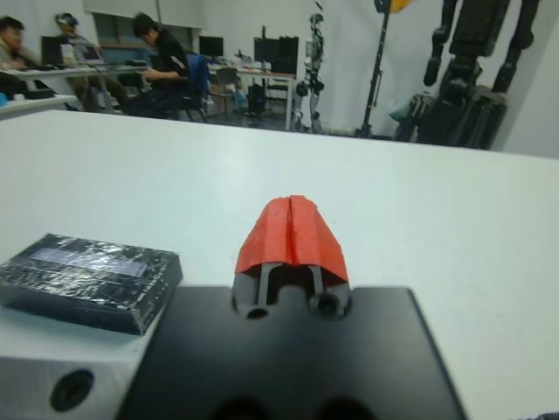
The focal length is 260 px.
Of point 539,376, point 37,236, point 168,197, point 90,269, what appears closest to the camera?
point 539,376

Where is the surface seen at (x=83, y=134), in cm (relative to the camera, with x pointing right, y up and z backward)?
(-44.5, 20.0, -56.2)

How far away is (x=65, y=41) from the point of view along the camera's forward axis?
243.5 cm

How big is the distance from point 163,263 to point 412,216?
27.7 cm

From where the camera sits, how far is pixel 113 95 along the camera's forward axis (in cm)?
298.7

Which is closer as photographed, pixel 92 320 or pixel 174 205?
pixel 92 320

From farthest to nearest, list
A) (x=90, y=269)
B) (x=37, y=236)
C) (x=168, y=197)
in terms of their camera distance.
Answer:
(x=168, y=197) → (x=37, y=236) → (x=90, y=269)

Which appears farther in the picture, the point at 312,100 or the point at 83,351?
the point at 312,100

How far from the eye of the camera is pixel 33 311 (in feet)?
0.555

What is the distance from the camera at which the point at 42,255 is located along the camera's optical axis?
0.605 ft

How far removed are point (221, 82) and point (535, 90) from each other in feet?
10.323

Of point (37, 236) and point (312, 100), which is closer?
point (37, 236)

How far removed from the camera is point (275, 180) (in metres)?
0.391

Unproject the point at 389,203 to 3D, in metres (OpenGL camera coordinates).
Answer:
(0.136, 0.030, -0.346)

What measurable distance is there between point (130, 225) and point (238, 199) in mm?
124

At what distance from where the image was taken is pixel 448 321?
18.0cm

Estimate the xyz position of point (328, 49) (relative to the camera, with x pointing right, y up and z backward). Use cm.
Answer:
(48.7, 210.3, -309.2)

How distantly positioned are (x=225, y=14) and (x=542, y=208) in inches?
167.82

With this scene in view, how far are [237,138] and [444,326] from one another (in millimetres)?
541

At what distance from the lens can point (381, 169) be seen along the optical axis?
464mm

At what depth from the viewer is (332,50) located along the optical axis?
3083mm

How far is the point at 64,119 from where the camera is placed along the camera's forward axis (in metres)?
0.698

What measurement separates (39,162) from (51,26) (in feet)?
11.068
